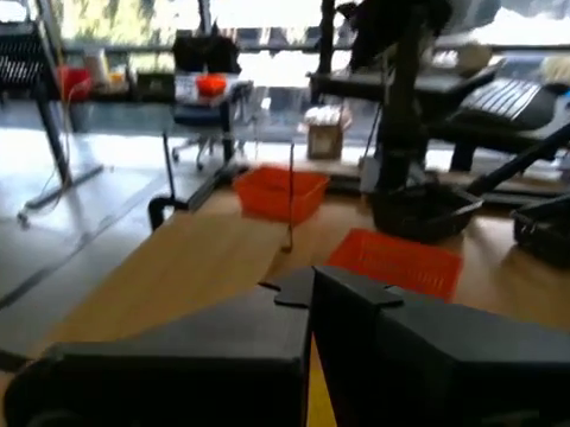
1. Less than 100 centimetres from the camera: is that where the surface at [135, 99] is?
nope
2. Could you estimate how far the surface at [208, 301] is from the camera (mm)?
453 millimetres
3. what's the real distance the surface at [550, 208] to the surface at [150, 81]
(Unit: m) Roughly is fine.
2.21 metres
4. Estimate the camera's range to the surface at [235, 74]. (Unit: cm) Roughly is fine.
334 centimetres
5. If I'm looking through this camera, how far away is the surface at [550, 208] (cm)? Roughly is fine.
64 centimetres
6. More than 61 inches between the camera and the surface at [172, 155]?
yep
